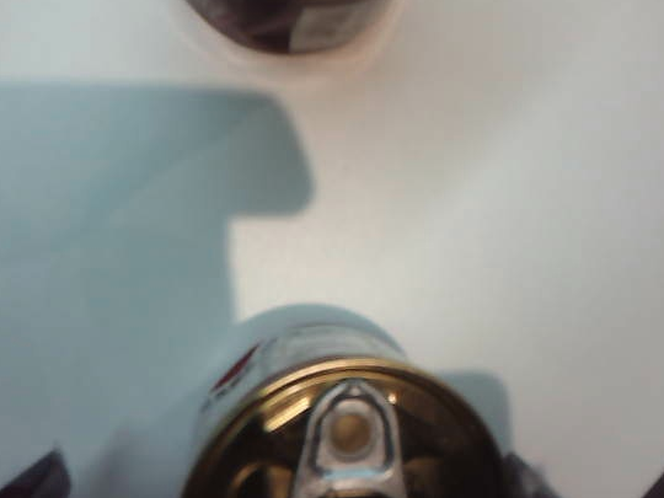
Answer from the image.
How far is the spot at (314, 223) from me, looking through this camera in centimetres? around 12.4 cm
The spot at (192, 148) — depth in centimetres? around 11.9 cm
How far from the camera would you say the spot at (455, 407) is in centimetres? around 9.3 cm
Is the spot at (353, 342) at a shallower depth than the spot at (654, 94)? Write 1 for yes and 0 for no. 1
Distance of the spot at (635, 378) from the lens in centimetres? around 14.0 cm
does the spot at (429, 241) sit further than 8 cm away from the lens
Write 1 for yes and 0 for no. 1
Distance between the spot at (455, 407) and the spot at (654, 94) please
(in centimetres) around 9.9 cm
